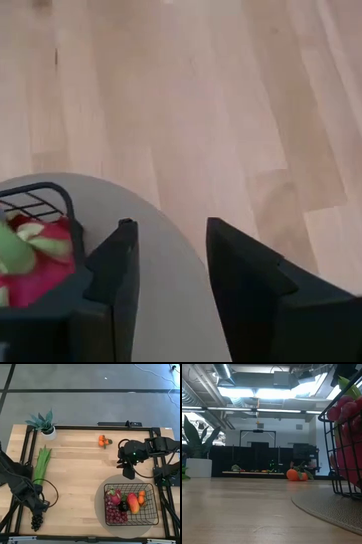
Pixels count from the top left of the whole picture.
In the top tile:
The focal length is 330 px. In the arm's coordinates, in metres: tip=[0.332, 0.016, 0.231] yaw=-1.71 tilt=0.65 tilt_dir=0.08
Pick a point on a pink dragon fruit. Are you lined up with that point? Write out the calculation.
Pink dragon fruit: at (15, 256)
Going straight down, the gripper lands at: (187, 259)
Error right in the image ≈ -0.107 m
Error up in the image ≈ -0.002 m
Image right, in the arm's axes = (cos(yaw), sin(yaw)) = (cos(-1.71), sin(-1.71)) = (-0.139, -0.990)
Image up, in the arm's axes = (-sin(yaw), cos(yaw)) = (0.990, -0.139)
Move = error right · image right + error up · image up = -0.107 · (-0.139, -0.990) + (-0.002) · (0.990, -0.139) = (0.013, 0.106) m
Goal = tip + move = (0.332, 0.016) + (0.013, 0.106) = (0.345, 0.122) m
Length of the move = √(0.013² + 0.106²) = 0.107 m
Lined up (within 0.02 m)? 0.107 ≥ 0.02, so no
